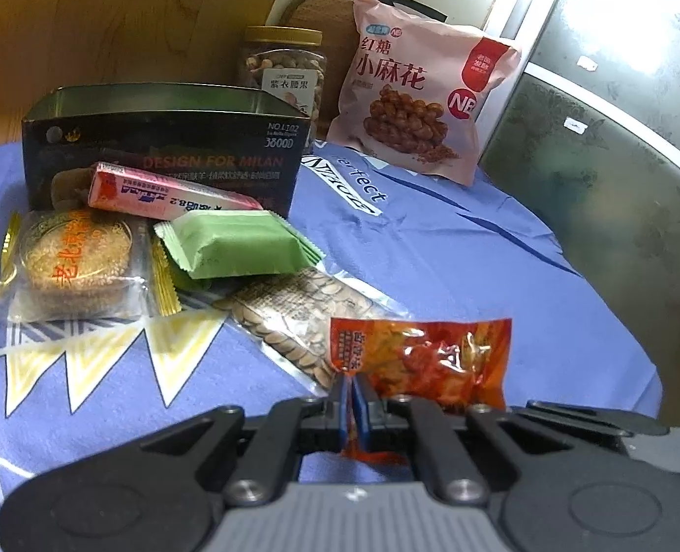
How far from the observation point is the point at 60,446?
10.5cm

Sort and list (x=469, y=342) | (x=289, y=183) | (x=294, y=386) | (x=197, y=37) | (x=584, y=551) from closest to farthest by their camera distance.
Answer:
(x=584, y=551) < (x=469, y=342) < (x=294, y=386) < (x=289, y=183) < (x=197, y=37)

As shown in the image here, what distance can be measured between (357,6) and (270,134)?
329 mm

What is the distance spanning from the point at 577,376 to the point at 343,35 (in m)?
0.492

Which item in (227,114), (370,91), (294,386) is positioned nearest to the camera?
(294,386)

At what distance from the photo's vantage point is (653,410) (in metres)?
0.265

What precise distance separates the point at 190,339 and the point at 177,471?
121 mm

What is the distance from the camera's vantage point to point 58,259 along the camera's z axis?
0.145m

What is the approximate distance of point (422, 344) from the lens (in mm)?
150

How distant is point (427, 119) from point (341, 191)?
19.2 centimetres

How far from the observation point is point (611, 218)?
1.494 feet

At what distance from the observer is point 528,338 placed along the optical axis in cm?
26.8

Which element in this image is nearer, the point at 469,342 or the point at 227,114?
the point at 469,342

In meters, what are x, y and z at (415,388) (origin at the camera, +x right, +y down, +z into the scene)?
(0.031, 0.046, 0.144)

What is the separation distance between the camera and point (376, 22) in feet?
1.317

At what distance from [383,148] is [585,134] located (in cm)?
34.1

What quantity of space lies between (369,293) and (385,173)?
0.230m

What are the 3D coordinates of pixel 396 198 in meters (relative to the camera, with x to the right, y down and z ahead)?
(0.058, -0.080, 0.372)

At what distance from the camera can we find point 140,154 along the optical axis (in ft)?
0.646

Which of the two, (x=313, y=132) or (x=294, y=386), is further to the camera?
(x=313, y=132)

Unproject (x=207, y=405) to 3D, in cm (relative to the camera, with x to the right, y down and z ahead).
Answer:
(-5.9, 5.7, 14.8)

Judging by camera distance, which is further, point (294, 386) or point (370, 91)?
point (370, 91)

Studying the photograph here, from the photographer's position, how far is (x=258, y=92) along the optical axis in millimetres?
317
